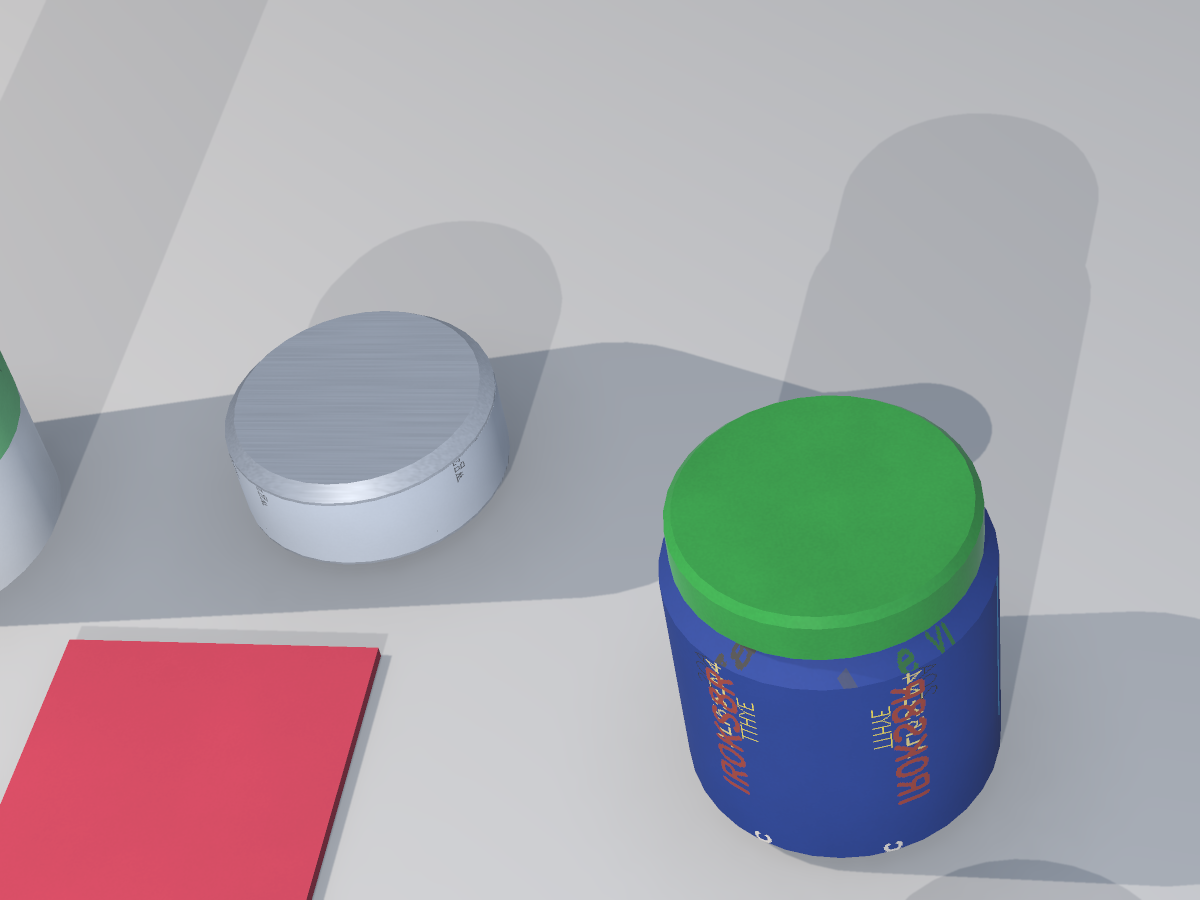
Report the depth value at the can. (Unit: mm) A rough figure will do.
623
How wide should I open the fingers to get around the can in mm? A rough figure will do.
82
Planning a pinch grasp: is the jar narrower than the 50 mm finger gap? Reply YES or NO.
NO
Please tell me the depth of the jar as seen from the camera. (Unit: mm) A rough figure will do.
471
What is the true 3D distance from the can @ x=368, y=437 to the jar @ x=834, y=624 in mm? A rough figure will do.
200
